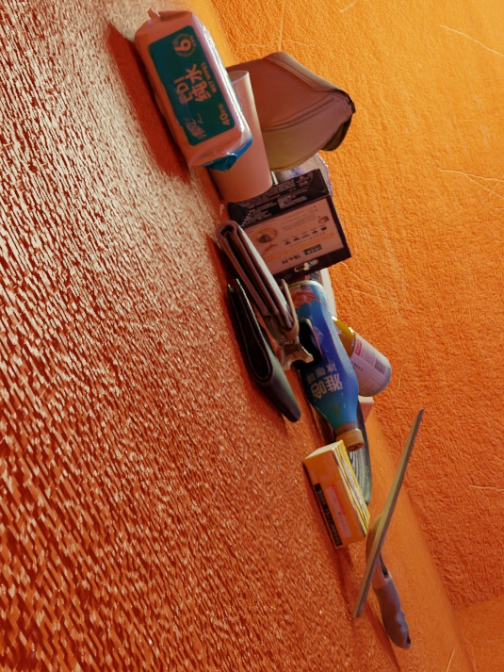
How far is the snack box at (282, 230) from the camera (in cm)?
100.4
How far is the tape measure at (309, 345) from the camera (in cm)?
99.7
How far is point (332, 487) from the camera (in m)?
0.83
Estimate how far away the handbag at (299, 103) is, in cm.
108.1
